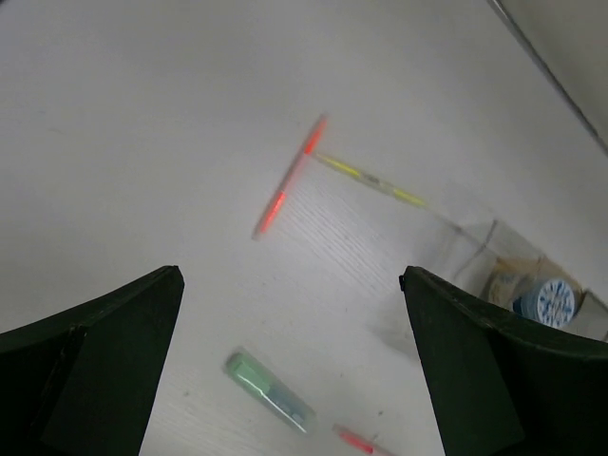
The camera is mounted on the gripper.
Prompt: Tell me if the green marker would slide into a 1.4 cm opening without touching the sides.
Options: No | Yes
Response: No

